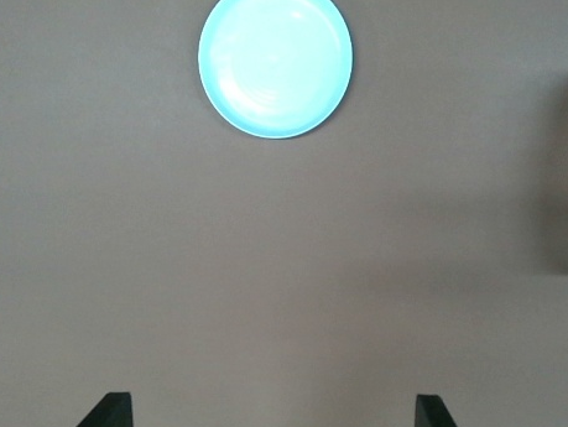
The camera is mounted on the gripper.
<question>How much distance separates the camera from the blue plate?</question>
<answer>59.8 cm</answer>
